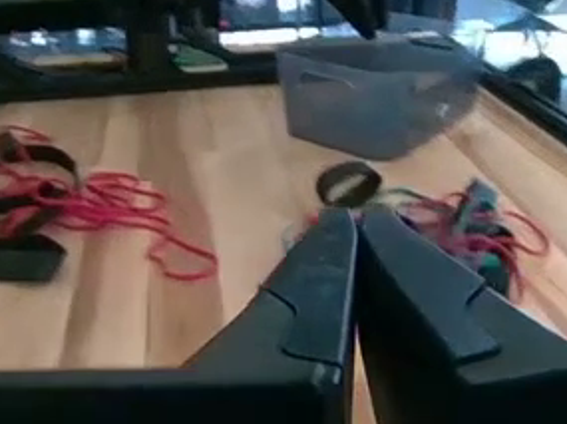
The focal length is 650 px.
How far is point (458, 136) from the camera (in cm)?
59.4
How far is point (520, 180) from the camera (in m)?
0.513
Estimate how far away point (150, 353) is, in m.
0.338
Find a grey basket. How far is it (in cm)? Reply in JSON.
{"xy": [377, 94], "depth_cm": 52.8}
